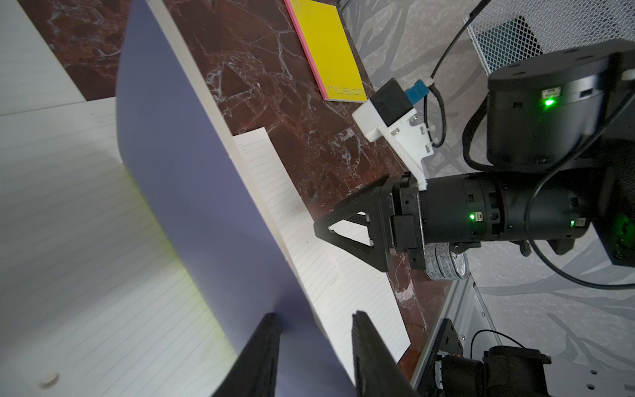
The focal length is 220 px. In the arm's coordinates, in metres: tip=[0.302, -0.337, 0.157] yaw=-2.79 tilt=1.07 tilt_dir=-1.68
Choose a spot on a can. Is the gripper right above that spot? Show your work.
Can: at (446, 265)
Going straight down, the gripper lands at: (214, 315)
Error right in the picture ~ 0.398 m
Error up in the picture ~ 0.074 m
Picture right, in the arm's axes = (cos(yaw), sin(yaw)) = (cos(-2.79), sin(-2.79)) = (-0.939, -0.344)
Picture up, in the arm's axes = (-sin(yaw), cos(yaw)) = (0.344, -0.939)
Move = error right * picture right + error up * picture up = 0.398 * (-0.939, -0.344) + 0.074 * (0.344, -0.939) = (-0.348, -0.206) m
New position = tip + move = (0.302, -0.337) + (-0.348, -0.206) = (-0.046, -0.543) m
Length of the move = sqrt((-0.348)**2 + (-0.206)**2) = 0.404 m
Lined up (within 0.02 m)? 0.404 >= 0.02, so no
